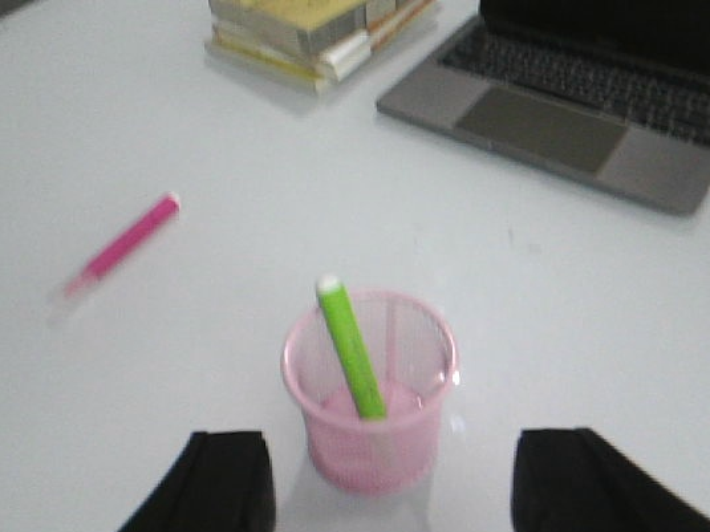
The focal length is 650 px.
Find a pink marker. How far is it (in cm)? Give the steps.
Location: (105, 262)
Endpoints: (63, 298), (177, 198)
Apparent span = √((177 - 63)² + (298 - 198)²) = 152 px
Real span ≈ 11.6 cm
Distance = focal length × real span / apparent span = 650 × 11.6 / 152 = 49.6 cm
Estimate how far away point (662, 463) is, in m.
0.397
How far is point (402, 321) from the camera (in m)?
0.365
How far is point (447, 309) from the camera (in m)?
0.472
